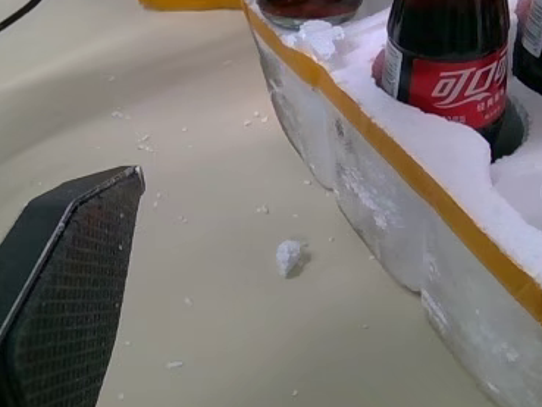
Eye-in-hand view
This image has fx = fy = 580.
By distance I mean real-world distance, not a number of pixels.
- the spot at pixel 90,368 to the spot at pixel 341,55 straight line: 8.3 in
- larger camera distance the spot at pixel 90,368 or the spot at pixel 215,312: the spot at pixel 215,312
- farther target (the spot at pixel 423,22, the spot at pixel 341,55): the spot at pixel 341,55
